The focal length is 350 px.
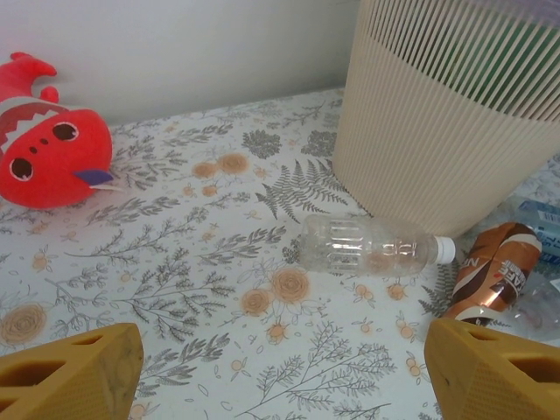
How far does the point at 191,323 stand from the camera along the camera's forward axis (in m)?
0.339

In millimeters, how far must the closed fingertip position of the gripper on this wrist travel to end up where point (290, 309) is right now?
271

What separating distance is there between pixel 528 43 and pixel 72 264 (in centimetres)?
44.1

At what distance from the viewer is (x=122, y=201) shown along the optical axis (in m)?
0.423

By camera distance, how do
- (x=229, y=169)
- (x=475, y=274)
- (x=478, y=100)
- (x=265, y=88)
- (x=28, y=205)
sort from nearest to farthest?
(x=478, y=100), (x=475, y=274), (x=28, y=205), (x=229, y=169), (x=265, y=88)

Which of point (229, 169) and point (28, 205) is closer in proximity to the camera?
point (28, 205)

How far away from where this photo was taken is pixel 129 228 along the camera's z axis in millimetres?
400

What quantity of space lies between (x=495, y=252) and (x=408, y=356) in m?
0.140

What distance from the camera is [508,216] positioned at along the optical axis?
42.4cm

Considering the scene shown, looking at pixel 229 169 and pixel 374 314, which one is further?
pixel 229 169

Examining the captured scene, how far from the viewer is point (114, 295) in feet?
1.147

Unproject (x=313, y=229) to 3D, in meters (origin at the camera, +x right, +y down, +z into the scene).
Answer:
(0.038, 0.020, 0.354)

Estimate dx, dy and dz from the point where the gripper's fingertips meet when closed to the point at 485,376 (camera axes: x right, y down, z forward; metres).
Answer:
(0.039, -0.002, -0.026)

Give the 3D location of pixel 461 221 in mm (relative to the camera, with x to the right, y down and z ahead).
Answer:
(205, 13, 378)

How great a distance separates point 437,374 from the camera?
0.087 meters

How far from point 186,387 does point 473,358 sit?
0.952ft

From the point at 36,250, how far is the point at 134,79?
0.290 m

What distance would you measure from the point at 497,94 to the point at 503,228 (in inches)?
7.03

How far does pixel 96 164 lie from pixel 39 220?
99 millimetres

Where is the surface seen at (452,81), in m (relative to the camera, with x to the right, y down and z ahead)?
(0.139, -0.101, 0.268)

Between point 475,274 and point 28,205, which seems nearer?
point 475,274

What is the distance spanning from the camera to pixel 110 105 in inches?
21.24

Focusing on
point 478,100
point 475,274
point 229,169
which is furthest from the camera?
point 229,169

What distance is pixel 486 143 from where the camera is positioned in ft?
0.926

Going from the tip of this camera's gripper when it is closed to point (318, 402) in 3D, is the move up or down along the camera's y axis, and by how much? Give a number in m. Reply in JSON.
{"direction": "down", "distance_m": 0.136}

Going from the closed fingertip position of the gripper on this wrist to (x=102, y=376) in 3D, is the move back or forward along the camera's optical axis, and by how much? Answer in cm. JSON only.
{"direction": "back", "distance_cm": 1.8}

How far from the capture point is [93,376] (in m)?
0.072
